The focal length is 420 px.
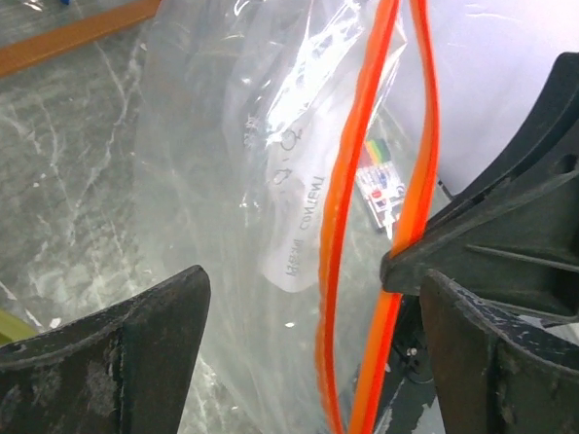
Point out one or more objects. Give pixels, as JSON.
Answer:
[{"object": "clear zip-top bag", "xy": [230, 174]}]

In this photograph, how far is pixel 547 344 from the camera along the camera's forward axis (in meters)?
0.077

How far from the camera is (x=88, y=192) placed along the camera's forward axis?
1.343ft

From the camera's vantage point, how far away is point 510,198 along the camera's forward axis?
0.483ft

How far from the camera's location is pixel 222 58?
1.847ft

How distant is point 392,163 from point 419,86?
174 millimetres

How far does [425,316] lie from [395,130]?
25.50 inches

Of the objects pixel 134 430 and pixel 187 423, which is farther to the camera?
pixel 187 423

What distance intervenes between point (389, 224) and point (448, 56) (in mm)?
308

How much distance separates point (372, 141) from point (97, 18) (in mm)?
397

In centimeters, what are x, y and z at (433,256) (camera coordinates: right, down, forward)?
(5.7, 1.6, 16.1)

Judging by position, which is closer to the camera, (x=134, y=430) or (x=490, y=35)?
(x=134, y=430)

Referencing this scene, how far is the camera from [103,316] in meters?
0.101

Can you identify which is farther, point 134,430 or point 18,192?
point 18,192

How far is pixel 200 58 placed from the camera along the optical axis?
21.41 inches

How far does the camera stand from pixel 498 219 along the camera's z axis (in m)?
0.154

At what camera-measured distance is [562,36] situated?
1.863 feet

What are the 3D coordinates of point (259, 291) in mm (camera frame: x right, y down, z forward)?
(-32, 82, 468)
